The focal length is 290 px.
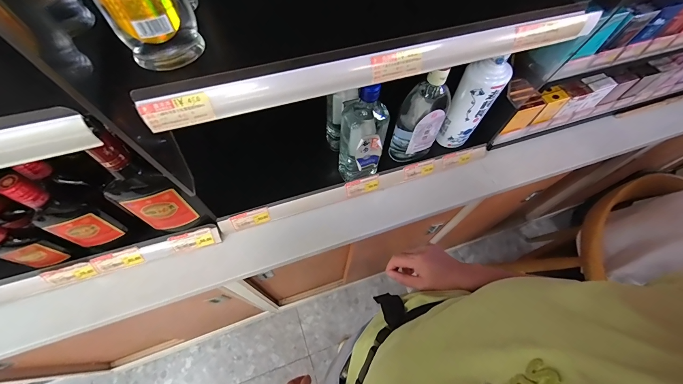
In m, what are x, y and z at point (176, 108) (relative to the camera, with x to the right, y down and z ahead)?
(-0.165, -0.084, 0.294)

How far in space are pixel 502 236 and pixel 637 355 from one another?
4.824 feet

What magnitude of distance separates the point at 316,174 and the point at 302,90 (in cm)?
36.0

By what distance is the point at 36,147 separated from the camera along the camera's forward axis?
272 mm

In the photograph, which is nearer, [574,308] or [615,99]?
[574,308]

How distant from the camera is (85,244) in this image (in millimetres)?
471

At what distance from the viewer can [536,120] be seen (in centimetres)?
64.3

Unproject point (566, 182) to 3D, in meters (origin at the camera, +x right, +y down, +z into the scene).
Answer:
(0.937, -0.041, 1.227)

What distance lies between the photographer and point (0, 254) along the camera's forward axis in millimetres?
421

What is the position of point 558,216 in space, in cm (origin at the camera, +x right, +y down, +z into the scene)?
(110.1, 12.2, 149.3)

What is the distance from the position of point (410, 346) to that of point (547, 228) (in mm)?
1596

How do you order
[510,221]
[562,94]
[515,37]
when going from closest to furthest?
[515,37] → [562,94] → [510,221]

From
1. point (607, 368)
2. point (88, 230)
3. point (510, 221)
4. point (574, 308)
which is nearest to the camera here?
point (607, 368)

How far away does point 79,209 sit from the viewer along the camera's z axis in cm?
42.0

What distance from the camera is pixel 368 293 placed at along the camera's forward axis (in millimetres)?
1283

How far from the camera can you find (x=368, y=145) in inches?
19.58

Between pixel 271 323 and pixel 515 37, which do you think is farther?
pixel 271 323

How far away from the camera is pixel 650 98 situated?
0.757m

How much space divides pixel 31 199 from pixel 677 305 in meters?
0.641

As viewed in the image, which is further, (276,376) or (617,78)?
(276,376)

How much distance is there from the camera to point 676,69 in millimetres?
687

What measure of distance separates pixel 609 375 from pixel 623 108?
887mm

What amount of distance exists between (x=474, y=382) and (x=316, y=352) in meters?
1.126
